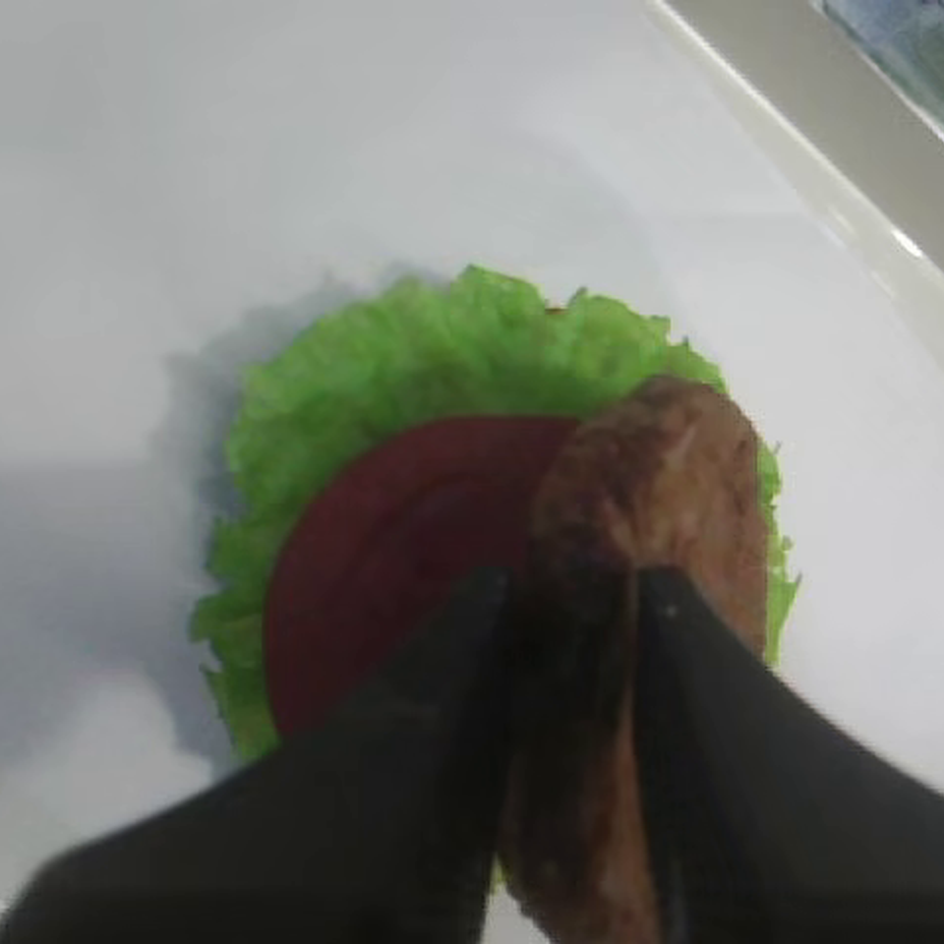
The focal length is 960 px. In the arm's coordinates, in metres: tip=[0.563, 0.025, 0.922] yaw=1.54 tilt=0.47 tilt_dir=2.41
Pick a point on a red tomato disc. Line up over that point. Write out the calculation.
Red tomato disc: pixel (429, 510)
Where the gripper would land: (578, 639)
Gap right in the picture ≈ -0.009 m
Gap up in the picture ≈ 0.012 m
Picture right, in the arm's axes = (cos(yaw), sin(yaw)) = (cos(1.54), sin(1.54)) = (0.031, 1.000)
Picture up, in the arm's axes = (-sin(yaw), cos(yaw)) = (-1.000, 0.031)
Move = gap right * picture right + gap up * picture up = -0.009 * (0.031, 1.000) + 0.012 * (-1.000, 0.031) = (-0.012, -0.009) m
Goal = tip + move = (0.563, 0.025) + (-0.012, -0.009) = (0.551, 0.016) m
Distance to move = sqrt((-0.012)^2 + (-0.009)^2) = 0.015 m
Lined up to begin with (within 0.02 m)? 0.015 < 0.02, so yes
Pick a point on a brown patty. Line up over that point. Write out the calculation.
Brown patty: pixel (648, 486)
Where the gripper would land: (578, 639)
Gap right in the picture ≈ 0.010 m
Gap up in the picture ≈ 0.019 m
Picture right, in the arm's axes = (cos(yaw), sin(yaw)) = (cos(1.54), sin(1.54)) = (0.031, 1.000)
Picture up, in the arm's axes = (-sin(yaw), cos(yaw)) = (-1.000, 0.031)
Move = gap right * picture right + gap up * picture up = 0.010 * (0.031, 1.000) + 0.019 * (-1.000, 0.031) = (-0.019, 0.011) m
Goal = tip + move = (0.563, 0.025) + (-0.019, 0.011) = (0.544, 0.036) m
Distance to move = sqrt((-0.019)^2 + 0.011^2) = 0.022 m
Lined up to begin with (within 0.02 m)? 0.022 >= 0.02, so no
